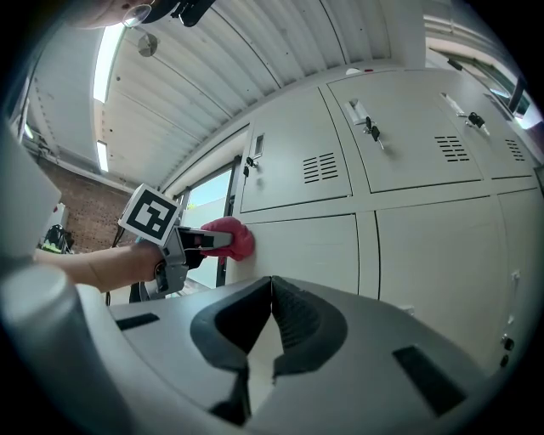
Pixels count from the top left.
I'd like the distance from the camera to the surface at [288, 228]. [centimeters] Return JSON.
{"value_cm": 24.8}
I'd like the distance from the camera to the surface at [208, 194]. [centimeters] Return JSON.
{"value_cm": 200.5}
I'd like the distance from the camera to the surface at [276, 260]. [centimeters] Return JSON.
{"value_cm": 24.3}
